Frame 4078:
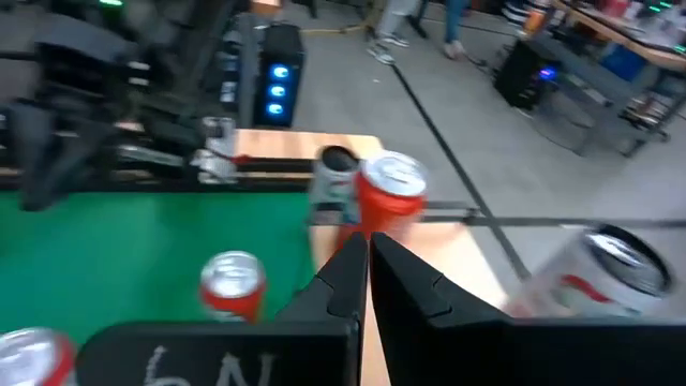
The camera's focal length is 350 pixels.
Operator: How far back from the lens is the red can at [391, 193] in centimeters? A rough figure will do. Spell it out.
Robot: twenty-seven centimetres
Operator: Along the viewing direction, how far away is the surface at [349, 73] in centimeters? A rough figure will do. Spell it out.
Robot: two hundred ninety-eight centimetres
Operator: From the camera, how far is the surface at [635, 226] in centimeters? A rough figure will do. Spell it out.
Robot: two hundred twenty centimetres
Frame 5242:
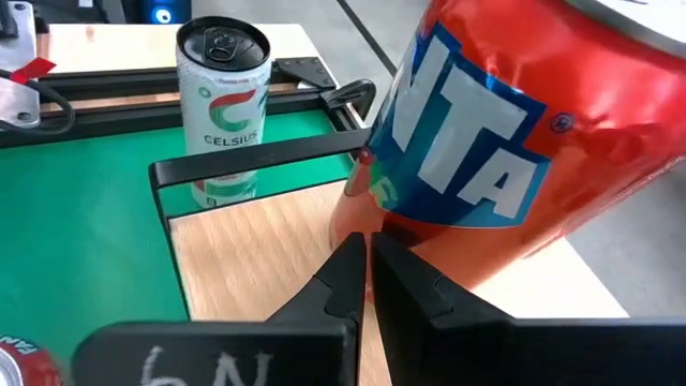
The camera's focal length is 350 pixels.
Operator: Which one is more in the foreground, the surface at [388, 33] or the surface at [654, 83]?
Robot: the surface at [654, 83]
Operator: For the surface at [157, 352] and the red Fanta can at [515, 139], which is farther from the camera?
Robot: the red Fanta can at [515, 139]
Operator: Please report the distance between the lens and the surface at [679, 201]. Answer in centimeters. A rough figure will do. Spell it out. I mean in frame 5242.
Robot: two hundred centimetres
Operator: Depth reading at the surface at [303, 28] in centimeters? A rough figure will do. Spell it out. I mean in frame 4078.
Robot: three hundred forty-eight centimetres
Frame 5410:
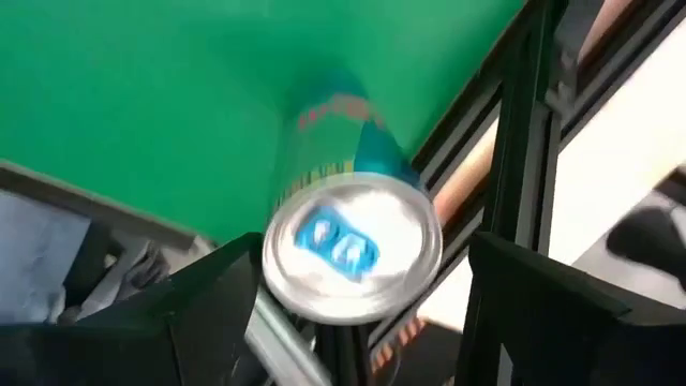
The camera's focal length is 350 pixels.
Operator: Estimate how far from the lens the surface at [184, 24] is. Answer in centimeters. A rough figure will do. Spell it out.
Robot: nineteen centimetres
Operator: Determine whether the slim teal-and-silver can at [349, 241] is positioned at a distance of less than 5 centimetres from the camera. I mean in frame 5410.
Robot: no
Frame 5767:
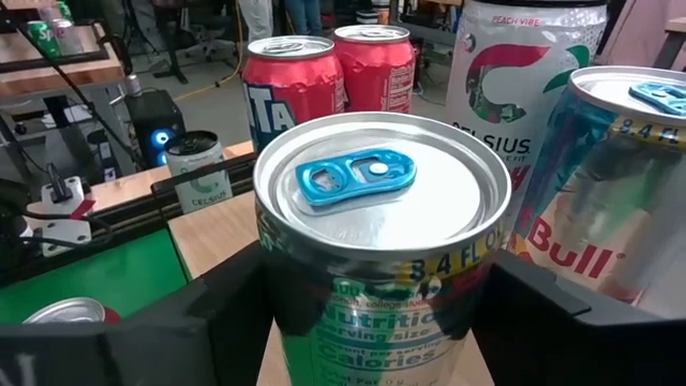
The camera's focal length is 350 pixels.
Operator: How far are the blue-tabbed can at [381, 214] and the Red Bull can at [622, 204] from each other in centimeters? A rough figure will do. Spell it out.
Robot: nine centimetres
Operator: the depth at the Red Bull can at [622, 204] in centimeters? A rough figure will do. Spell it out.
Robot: eleven centimetres
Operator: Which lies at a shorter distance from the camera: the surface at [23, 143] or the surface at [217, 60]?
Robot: the surface at [23, 143]
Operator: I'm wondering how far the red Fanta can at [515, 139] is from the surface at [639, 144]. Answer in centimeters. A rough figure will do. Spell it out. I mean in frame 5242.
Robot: two centimetres
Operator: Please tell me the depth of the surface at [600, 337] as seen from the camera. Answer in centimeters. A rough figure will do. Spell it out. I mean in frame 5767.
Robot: five centimetres
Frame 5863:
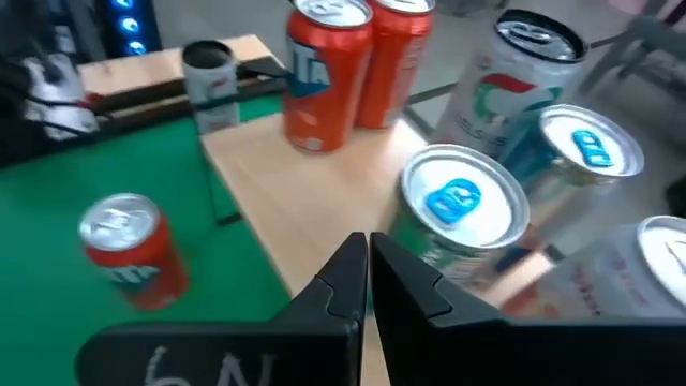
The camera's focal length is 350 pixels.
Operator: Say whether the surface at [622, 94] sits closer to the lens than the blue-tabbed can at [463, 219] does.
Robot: no
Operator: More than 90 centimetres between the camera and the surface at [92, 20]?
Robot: yes
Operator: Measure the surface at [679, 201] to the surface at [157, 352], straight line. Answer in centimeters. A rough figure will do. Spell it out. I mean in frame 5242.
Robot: two hundred eighty centimetres
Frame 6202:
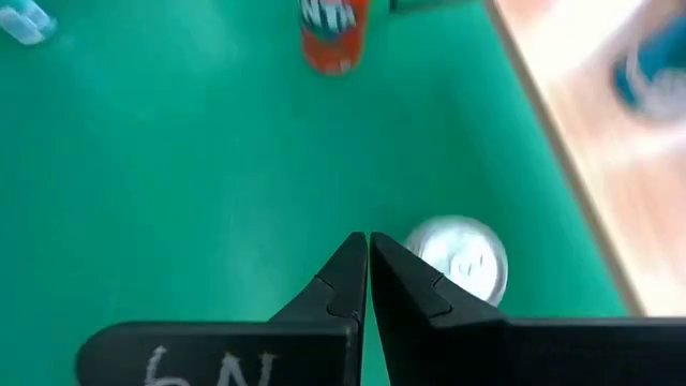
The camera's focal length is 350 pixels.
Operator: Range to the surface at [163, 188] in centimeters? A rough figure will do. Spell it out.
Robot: thirty-three centimetres
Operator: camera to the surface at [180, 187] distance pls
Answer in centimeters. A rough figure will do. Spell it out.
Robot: thirty-four centimetres
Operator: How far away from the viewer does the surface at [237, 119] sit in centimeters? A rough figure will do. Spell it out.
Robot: thirty-six centimetres
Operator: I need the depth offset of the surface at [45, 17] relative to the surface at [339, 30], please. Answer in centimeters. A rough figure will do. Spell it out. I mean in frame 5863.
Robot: one hundred twenty-nine centimetres
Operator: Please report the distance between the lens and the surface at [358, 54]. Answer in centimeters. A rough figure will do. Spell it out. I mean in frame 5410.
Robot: twenty centimetres
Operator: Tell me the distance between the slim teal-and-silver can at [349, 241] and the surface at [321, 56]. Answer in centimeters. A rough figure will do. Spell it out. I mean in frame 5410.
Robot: fourteen centimetres
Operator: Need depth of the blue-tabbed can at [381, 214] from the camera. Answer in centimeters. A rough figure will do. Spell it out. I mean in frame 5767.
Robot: seven centimetres
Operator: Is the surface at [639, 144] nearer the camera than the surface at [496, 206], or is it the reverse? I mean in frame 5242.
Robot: the surface at [639, 144]
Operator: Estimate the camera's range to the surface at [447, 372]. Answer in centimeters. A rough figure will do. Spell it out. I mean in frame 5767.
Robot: nine centimetres
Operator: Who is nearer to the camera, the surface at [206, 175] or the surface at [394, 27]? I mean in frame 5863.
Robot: the surface at [394, 27]
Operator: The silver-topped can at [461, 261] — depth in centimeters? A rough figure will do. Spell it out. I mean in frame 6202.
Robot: twenty-one centimetres
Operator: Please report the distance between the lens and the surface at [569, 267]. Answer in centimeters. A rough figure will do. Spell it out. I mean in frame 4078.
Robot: twenty-two centimetres
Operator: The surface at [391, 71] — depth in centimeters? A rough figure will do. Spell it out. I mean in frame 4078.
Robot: three hundred nineteen centimetres
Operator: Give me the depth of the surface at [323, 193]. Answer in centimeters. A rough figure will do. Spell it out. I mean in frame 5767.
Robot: seven centimetres
